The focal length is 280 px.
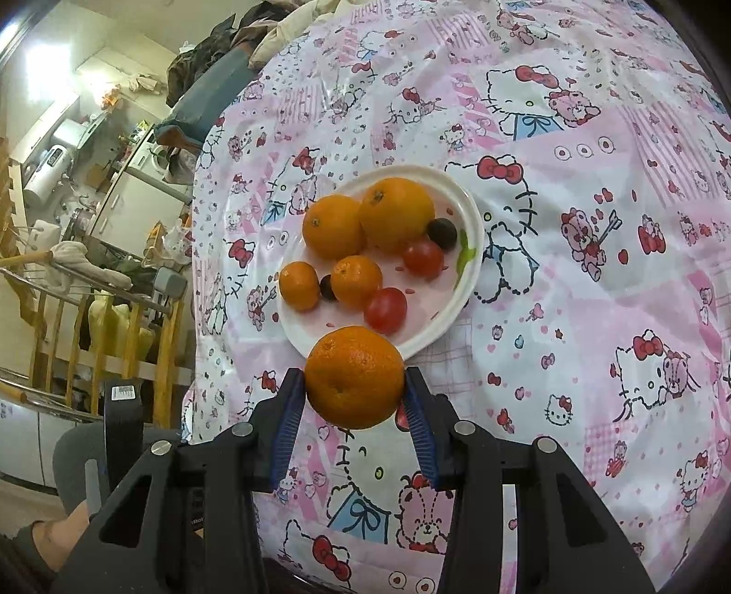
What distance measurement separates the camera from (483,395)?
0.161m

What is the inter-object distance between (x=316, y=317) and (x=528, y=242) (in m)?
0.193

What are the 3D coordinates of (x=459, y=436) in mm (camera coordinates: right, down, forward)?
(28, 40, 72)

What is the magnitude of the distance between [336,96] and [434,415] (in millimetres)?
484

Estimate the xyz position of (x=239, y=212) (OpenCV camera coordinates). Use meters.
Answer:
(-0.188, -0.129, 0.384)

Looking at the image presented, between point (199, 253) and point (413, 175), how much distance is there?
1.327ft

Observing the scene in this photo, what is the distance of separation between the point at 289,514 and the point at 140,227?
8.503 ft

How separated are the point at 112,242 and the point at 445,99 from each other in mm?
2508

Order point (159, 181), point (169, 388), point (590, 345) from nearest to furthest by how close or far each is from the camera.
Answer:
point (590, 345) → point (169, 388) → point (159, 181)

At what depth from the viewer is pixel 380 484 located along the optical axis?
6.94 inches

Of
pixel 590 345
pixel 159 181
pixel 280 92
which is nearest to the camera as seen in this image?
pixel 590 345

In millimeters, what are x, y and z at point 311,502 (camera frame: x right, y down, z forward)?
(-44, 175, 193)

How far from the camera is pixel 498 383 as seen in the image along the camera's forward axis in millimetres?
156

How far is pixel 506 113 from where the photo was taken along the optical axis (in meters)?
0.215

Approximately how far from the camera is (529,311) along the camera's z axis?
16.1cm

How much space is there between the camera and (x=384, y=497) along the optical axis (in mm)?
168

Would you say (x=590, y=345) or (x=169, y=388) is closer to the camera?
(x=590, y=345)

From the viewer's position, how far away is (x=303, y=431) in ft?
0.774

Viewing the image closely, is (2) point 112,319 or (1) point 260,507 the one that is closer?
(1) point 260,507

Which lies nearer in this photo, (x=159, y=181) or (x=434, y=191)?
(x=434, y=191)

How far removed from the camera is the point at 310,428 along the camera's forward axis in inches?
9.24

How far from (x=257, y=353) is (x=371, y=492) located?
0.191m

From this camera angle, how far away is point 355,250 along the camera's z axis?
0.843 feet
